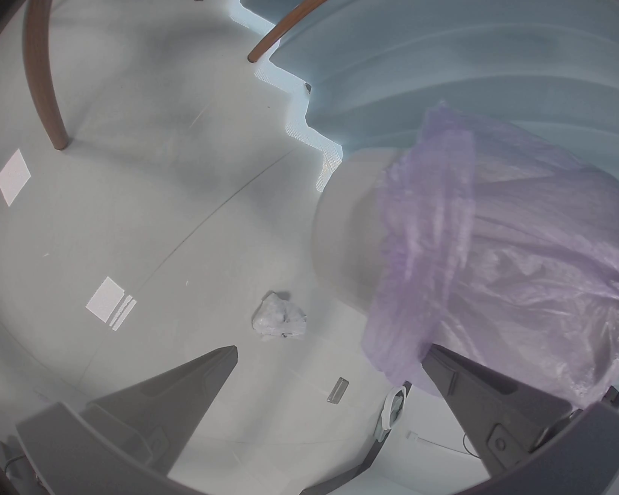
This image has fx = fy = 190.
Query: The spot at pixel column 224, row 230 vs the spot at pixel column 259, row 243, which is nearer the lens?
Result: spot at pixel column 224, row 230
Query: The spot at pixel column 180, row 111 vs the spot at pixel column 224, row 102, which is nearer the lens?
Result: spot at pixel column 180, row 111
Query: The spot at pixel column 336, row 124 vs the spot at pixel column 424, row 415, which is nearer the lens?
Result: spot at pixel column 336, row 124
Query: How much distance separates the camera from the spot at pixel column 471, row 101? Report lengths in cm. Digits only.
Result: 24.5
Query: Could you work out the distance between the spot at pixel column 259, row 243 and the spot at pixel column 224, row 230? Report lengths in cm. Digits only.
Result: 8.5
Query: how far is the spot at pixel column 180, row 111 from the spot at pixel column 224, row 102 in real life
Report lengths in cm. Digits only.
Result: 9.7
